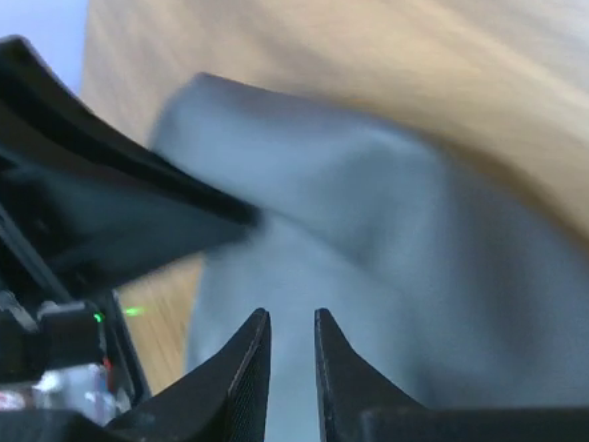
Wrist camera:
The range from the camera to the spot at [129, 354] is 494 millimeters.
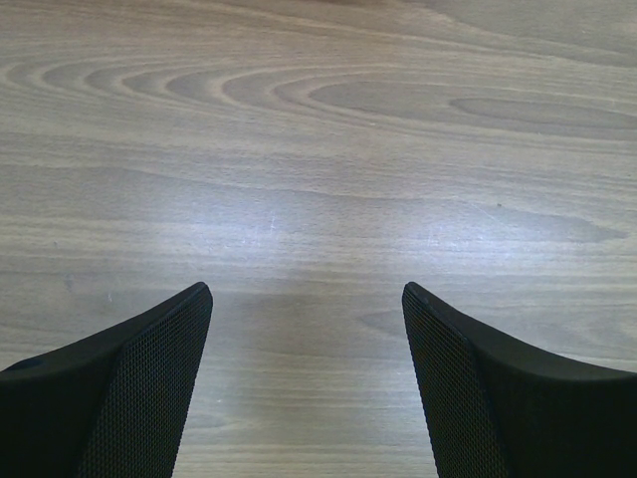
The range from the camera to the spot at [43, 204] is 241 millimeters.
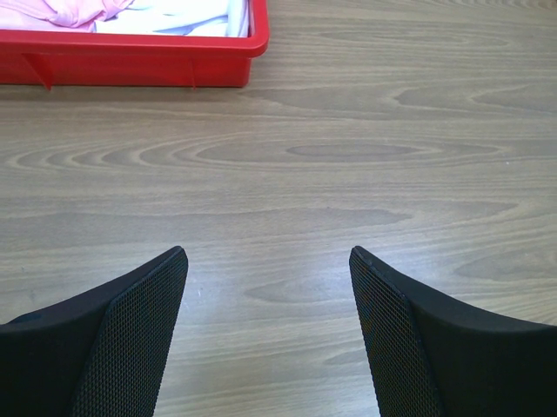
The range from the camera to the spot at [258, 349] is 301 millimeters.
